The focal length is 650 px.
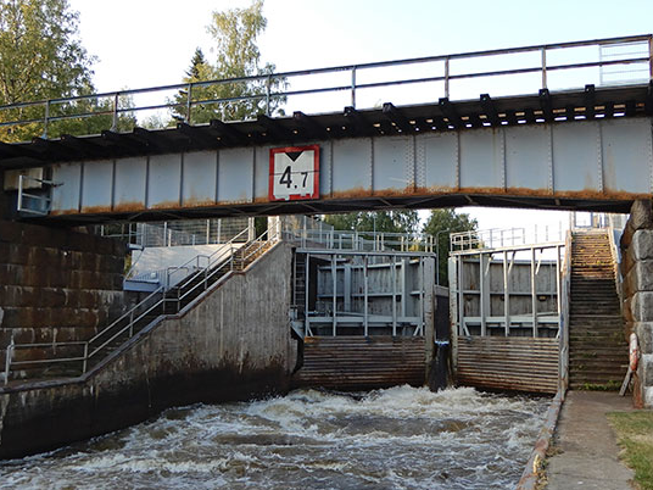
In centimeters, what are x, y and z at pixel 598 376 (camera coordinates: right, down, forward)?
(757, 365, 1771)

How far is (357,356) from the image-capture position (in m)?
30.2

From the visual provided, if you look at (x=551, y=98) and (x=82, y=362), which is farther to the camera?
(x=82, y=362)

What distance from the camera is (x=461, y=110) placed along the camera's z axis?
15.1 metres

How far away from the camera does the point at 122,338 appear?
72.3ft

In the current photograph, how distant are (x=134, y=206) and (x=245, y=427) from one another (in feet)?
23.8

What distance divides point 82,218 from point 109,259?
313 centimetres

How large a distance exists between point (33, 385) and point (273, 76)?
9519 millimetres

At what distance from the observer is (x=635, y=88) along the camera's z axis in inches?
522

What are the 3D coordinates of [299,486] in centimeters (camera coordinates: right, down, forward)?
(-52, 478, 1314)

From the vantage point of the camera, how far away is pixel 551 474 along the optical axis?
27.2 feet

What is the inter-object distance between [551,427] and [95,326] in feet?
51.2

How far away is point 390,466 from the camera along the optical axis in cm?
1472

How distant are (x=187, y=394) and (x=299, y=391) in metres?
7.29

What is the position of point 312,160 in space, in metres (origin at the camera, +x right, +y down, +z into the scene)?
(-0.36, -2.26, 17.48)

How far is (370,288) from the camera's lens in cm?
3490

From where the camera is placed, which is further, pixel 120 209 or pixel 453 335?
pixel 453 335

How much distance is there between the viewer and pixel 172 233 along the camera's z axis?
33532 millimetres

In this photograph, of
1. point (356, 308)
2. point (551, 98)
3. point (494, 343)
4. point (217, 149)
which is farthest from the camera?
point (356, 308)

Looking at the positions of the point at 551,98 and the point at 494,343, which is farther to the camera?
the point at 494,343

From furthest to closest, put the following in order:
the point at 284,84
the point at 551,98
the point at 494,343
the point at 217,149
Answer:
the point at 284,84, the point at 494,343, the point at 217,149, the point at 551,98

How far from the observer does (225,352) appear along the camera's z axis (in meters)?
24.8

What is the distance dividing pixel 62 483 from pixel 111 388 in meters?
5.14
